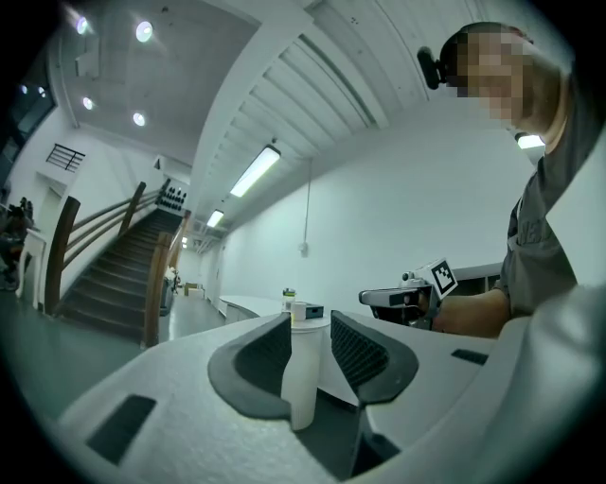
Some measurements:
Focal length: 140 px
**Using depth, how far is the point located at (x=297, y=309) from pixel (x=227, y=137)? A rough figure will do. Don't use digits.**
Eighty-four inches

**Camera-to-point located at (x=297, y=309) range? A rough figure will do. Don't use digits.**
Twenty-nine inches

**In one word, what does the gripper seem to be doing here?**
Grasping

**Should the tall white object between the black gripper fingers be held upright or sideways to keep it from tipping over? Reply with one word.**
Upright

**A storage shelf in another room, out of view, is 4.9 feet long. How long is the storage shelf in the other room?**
4.9 feet

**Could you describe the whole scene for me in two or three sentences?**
A fisheye view shows a bright indoor space with white walls, ceiling lights and a dark staircase with wooden railings on the left. In the foreground, two black ridged gripper fingers sit on either side of a white, bottle-like object. On the right, a person with a blurred face and a dark shirt has a device with a black-and-white square marker by their hand.

